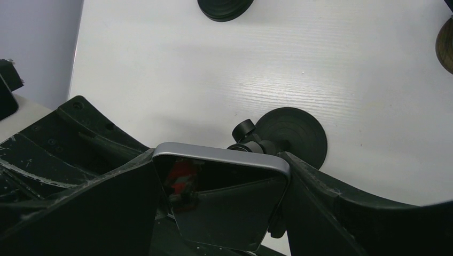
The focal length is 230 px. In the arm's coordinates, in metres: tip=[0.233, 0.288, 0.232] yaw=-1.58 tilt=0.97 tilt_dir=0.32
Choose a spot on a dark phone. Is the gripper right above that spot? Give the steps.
Dark phone: at (12, 102)
Going straight down, the gripper lands at: (220, 155)
Offset right in the picture ≈ -0.161 m
Offset up in the picture ≈ 0.038 m
Picture right, in the arm's axes = (cos(yaw), sin(yaw)) = (cos(-1.58), sin(-1.58)) = (-0.009, -1.000)
Picture up, in the arm's axes = (-sin(yaw), cos(yaw)) = (1.000, -0.009)
Move = offset right × picture right + offset up × picture up = -0.161 × (-0.009, -1.000) + 0.038 × (1.000, -0.009) = (0.039, 0.161) m
Goal = tip + move = (0.233, 0.288) + (0.039, 0.161) = (0.272, 0.449) m
Length of the move = √(0.039² + 0.161²) = 0.166 m
Lined up (within 0.02 m)? 0.166 ≥ 0.02, so no
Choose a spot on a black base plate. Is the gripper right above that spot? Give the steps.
Black base plate: at (288, 125)
Going straight down, the gripper lands at: (220, 155)
Offset right in the picture ≈ 0.007 m
Offset up in the picture ≈ 0.027 m
Picture right, in the arm's axes = (cos(yaw), sin(yaw)) = (cos(-1.58), sin(-1.58)) = (-0.009, -1.000)
Picture up, in the arm's axes = (-sin(yaw), cos(yaw)) = (1.000, -0.009)
Move = offset right × picture right + offset up × picture up = 0.007 × (-0.009, -1.000) + 0.027 × (1.000, -0.009) = (0.027, -0.007) m
Goal = tip + move = (0.233, 0.288) + (0.027, -0.007) = (0.260, 0.281) m
Length of the move = √(0.027² + (-0.007)²) = 0.028 m
Lined up (within 0.02 m)? 0.028 ≥ 0.02, so no
